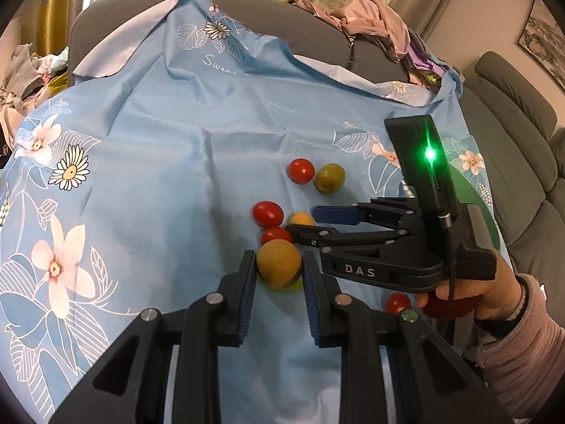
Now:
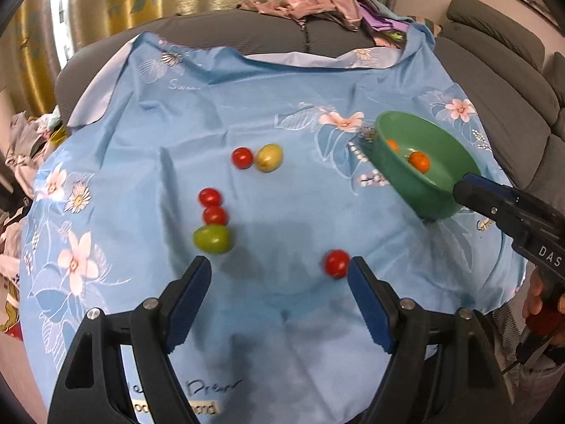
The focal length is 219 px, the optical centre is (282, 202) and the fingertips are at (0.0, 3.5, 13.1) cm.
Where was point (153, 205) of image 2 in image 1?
[187, 206]
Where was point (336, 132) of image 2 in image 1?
[389, 166]
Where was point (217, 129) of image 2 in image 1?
[273, 127]
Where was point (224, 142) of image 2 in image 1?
[278, 146]
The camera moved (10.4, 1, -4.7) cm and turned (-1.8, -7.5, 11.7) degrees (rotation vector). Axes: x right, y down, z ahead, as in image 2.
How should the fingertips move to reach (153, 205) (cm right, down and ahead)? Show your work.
Same point in image 1: (187, 206)
Lens distortion: too large to triangulate
Depth ≈ 22.8 cm
Right of the camera ≈ -15.2 cm
Down from the camera ≈ 0.4 cm
Offset = (right, down, depth) - fingertips = (-15.2, 0.4, 22.8) - (0.0, 3.5, 13.1) = (-15.2, -3.1, 9.7) cm
If I closed now, would that point be between the fingertips? no
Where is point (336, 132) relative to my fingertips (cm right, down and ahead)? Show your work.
Same point in image 1: (389, 166)
Lens distortion: too large to triangulate
Depth ≈ 33.0 cm
Right of the camera ≈ 8.6 cm
Down from the camera ≈ -11.1 cm
Offset = (right, down, depth) - fingertips = (8.6, -11.1, 33.0) - (0.0, 3.5, 13.1) = (8.6, -14.6, 19.9) cm
If I closed now, would that point be between the fingertips? no
